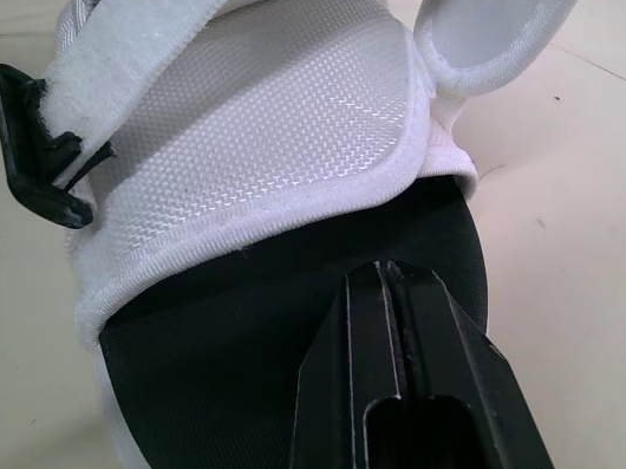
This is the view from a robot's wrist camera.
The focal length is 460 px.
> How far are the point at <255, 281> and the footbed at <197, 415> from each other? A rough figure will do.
approx. 1 in
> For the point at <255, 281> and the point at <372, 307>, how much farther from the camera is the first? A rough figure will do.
approx. 1 in
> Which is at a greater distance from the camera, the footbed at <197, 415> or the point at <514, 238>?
the point at <514, 238>
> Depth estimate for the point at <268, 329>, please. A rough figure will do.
approx. 4 in
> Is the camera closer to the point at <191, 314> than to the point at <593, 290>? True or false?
true
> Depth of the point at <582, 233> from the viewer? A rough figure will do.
approx. 5 in
